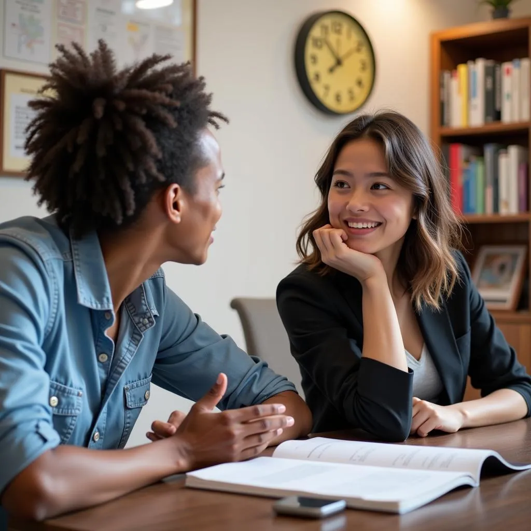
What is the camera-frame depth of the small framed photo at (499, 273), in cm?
387.9
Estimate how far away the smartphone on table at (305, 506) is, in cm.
93.9
